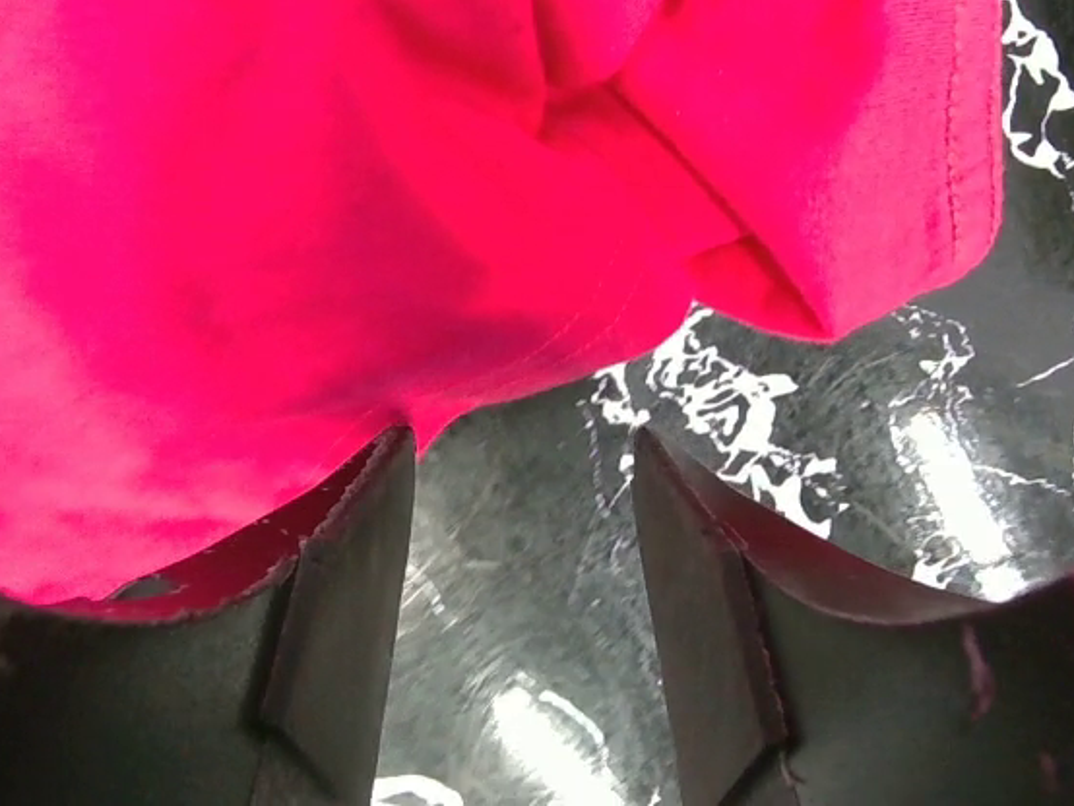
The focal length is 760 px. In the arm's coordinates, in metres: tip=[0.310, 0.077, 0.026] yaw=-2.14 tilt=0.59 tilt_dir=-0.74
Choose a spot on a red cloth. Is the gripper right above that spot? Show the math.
Red cloth: at (196, 310)
Where the gripper would land: (511, 413)
Offset right in the picture ≈ -0.050 m
Offset up in the picture ≈ 0.035 m
Picture right, in the arm's axes = (cos(yaw), sin(yaw)) = (cos(-2.14), sin(-2.14)) = (-0.539, -0.842)
Picture up, in the arm's axes = (-sin(yaw), cos(yaw)) = (0.842, -0.539)
Move = offset right * picture right + offset up * picture up = -0.050 * (-0.539, -0.842) + 0.035 * (0.842, -0.539) = (0.056, 0.023) m
New position = tip + move = (0.310, 0.077) + (0.056, 0.023) = (0.366, 0.100) m
Distance to move = sqrt(0.056^2 + 0.023^2) = 0.061 m
Lined up (within 0.02 m)? 0.061 >= 0.02, so no
